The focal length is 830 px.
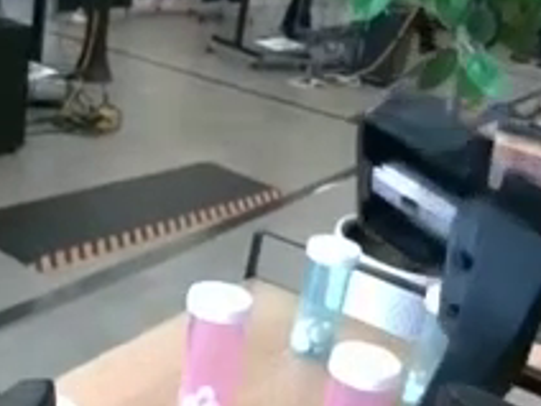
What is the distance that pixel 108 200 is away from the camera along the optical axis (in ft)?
10.863

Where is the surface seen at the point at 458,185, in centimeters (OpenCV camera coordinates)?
(5.2, -0.4, 24.0)

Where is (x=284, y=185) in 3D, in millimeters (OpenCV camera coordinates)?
(53, -76, 3828)

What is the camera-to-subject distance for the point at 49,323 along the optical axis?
2334mm

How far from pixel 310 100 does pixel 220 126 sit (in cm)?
99.8

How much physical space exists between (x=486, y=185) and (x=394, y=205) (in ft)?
0.102

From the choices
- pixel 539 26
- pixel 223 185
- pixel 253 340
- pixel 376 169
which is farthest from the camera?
pixel 223 185

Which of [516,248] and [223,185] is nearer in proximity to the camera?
[516,248]

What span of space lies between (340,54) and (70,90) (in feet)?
7.636

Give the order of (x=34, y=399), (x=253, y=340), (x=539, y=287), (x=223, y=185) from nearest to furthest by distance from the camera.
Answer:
(x=34, y=399), (x=539, y=287), (x=253, y=340), (x=223, y=185)

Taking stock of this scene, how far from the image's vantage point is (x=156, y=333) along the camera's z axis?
422 mm

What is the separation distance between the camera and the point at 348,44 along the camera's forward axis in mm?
6044

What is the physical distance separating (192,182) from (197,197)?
183 millimetres

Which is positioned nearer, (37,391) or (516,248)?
(37,391)

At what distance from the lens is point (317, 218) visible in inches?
137.32

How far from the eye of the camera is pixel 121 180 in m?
3.562

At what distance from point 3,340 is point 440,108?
214.2 centimetres

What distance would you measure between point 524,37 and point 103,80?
454.8 cm

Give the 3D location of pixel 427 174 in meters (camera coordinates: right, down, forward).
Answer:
(0.044, -0.008, 0.245)

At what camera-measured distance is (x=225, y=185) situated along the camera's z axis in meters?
3.708

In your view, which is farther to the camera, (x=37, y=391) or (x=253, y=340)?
(x=253, y=340)

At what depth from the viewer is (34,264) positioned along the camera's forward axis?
267.9 cm

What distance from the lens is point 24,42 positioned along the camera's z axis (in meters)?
3.483
